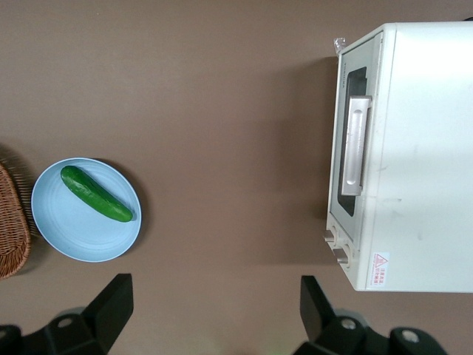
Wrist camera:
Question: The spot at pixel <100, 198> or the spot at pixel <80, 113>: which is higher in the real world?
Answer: spot at pixel <100, 198>

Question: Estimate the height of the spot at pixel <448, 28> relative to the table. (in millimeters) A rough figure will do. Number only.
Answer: 209

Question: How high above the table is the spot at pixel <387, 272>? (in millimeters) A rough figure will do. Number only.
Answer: 211

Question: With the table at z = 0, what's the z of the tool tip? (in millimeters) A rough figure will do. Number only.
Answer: 428

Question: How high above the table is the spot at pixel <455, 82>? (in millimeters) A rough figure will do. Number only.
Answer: 212

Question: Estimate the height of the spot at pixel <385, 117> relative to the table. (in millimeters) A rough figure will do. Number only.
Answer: 206

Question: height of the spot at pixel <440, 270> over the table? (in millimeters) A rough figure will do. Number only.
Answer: 214

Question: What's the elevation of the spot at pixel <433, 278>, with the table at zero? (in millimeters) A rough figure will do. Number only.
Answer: 214

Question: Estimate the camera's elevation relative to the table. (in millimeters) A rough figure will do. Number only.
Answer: 565

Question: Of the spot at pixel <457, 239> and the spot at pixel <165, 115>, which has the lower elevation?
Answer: spot at pixel <165, 115>

